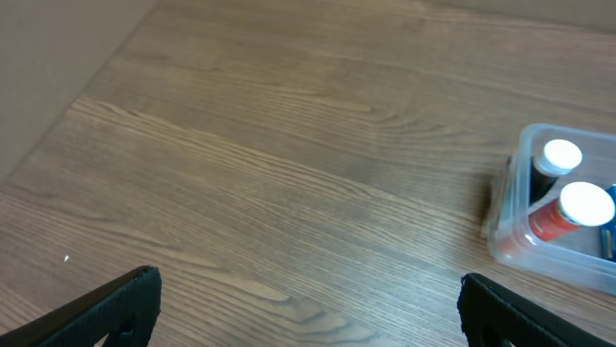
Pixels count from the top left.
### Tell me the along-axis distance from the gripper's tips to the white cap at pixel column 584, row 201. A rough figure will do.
5 in

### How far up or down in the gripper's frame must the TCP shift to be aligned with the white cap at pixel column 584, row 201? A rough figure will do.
Down: 2 in

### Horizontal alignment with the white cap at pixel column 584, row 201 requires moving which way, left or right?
Right

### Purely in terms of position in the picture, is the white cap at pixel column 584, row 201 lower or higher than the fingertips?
Higher

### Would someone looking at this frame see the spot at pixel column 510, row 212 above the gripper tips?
Yes

